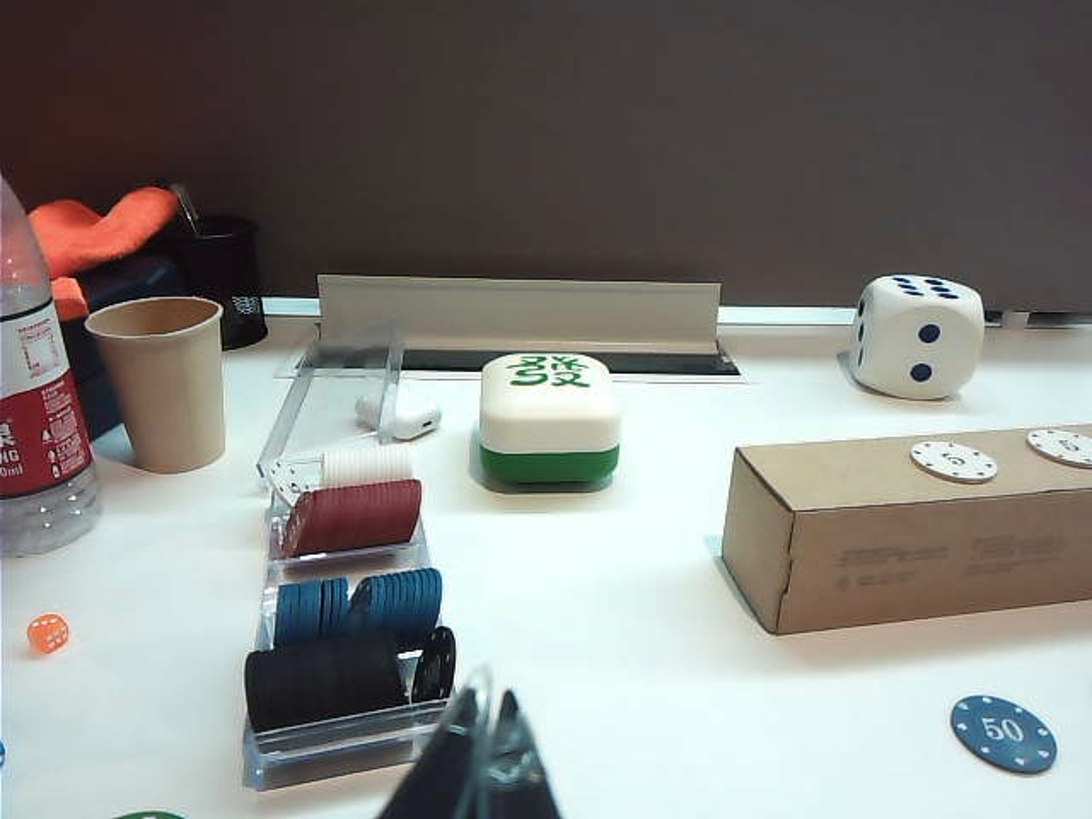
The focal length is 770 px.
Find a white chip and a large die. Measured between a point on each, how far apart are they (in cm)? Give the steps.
White chip: at (946, 459), depth: about 38.0 cm
Large die: at (918, 325), depth: about 59.9 cm
Difference across the image: about 12.6 cm
Depth difference = 59.9 - 38.0 = 21.9 cm
Straight-line distance = sqrt(difference across the image^2 + depth difference^2) = sqrt(12.6^2 + 21.9^2) = 25.3 cm
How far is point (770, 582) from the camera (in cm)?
36.0
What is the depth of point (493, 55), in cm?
65.5
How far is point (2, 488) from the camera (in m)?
0.380
